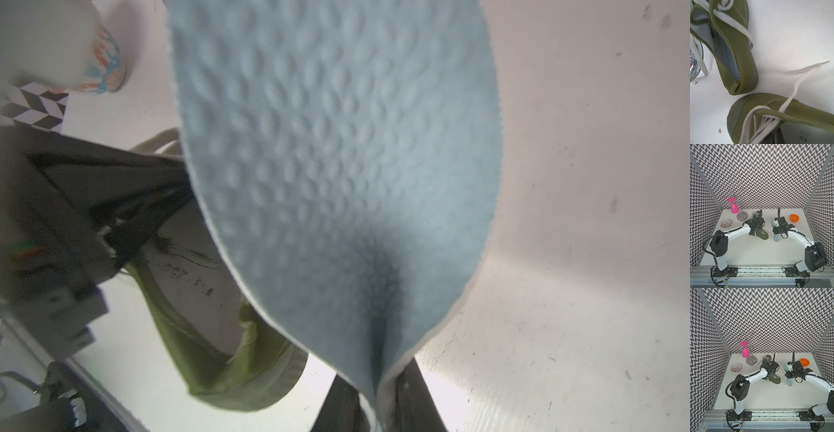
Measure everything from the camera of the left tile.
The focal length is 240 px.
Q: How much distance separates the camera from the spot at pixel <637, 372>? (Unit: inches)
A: 6.0 inches.
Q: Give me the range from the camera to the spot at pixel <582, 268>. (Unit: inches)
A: 6.6 inches.
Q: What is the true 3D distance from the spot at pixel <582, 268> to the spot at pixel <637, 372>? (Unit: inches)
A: 2.6 inches.
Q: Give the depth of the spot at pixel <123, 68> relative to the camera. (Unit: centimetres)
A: 36.3 centimetres.
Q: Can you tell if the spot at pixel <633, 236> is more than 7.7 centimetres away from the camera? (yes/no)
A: Yes.
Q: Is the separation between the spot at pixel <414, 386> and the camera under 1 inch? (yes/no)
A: No.
